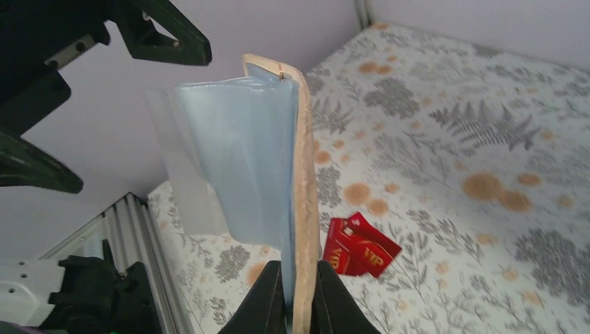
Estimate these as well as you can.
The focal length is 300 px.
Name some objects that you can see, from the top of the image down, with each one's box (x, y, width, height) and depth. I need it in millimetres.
1. red packet: [335, 212, 66, 66], 413 mm
2. red packet: [323, 218, 44, 58], 416 mm

